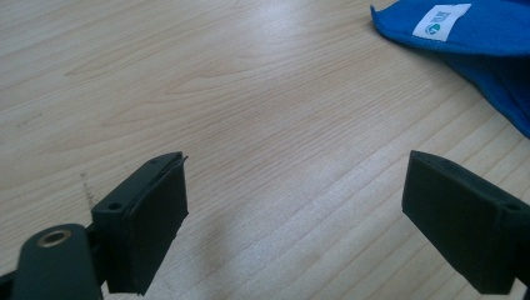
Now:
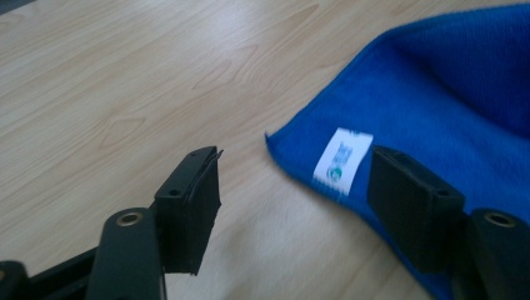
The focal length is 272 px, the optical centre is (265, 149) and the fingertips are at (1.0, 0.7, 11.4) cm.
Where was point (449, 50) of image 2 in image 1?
out of view
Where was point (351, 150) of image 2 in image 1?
[449, 13]
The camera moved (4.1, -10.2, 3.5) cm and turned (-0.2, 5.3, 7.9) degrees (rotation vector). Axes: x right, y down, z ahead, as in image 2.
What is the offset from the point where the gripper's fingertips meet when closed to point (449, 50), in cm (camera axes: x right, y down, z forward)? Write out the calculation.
In image 1: out of view, so can't triangulate
Depth ≈ 16.1 cm
Right of the camera ≈ 11.0 cm
Down from the camera ≈ -6.0 cm
Offset = (right, down, depth) − fingertips = (11.0, -6.0, 16.1) − (1.0, 0.7, 11.4) = (10.0, -6.7, 4.7) cm
Between the fingers? no
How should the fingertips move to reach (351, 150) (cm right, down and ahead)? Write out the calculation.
In image 1: (449, 13)
Lens distortion: small
Corrected for the turn = (449, 13) rotated by (0.2, -5.3, -7.9) degrees = (396, -2)
Parallax in y = -2 − 150 = -152 px
Pixels from centre = -2 − 149 = -151 px
Depth = (focal length × move down − pixels from centre × move ahead) / parallax = (272 × (-10.2) − (-151) × 3.5) / (-152) = (-2774.4 − (-528.5)) / (-152) = -2245.9 / (-152) = 14.8 cm
Right of the camera = (x − centre x) × depth / focal length = (351 − 265) × 14.8 / 272 = 4.7 cm
Down from the camera = (y − centre y) × depth / focal length = (150 − 149) × 14.8 / 272 = 0.1 cm
Offset = (right, down, depth) − fingertips = (4.7, 0.1, 14.8) − (1.0, 0.7, 11.4) = (3.7, -0.6, 3.4) cm
Between the fingers? no
